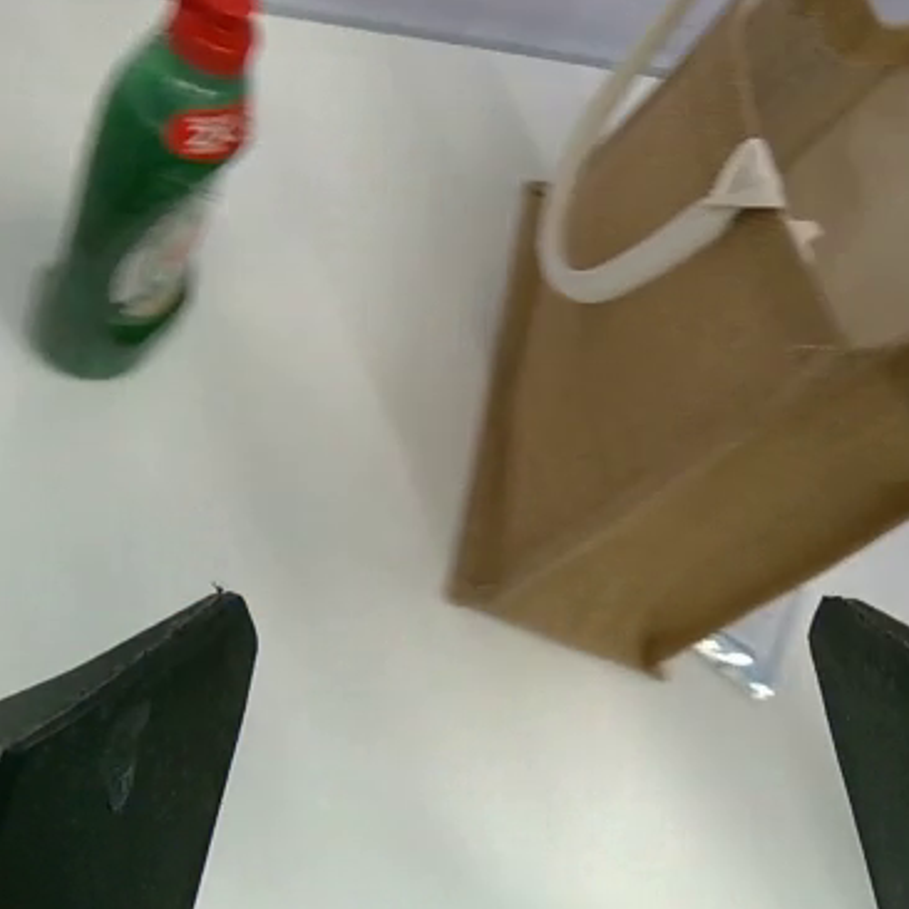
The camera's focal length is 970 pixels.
How far is the green bottle seen at (175, 113) in front of your fingers, counting only the gripper's forward direction? I need it in cm. A rough figure will do.
Answer:
The green bottle seen at (175, 113): 24 cm.
State the lateral offset of the white webbing handle seen at (748, 182) with respect to the gripper tips. I need it in cm. A rough figure will do.
Answer:
Just about 8 cm to the right.
From the wrist camera, does the green bottle seen at (175, 113) show up left or right of the gripper?
Answer:
Confirmed: left.
The bag seen at (726, 403) within 40 cm of the fingers' ends? Reply YES or NO.
Answer:
YES
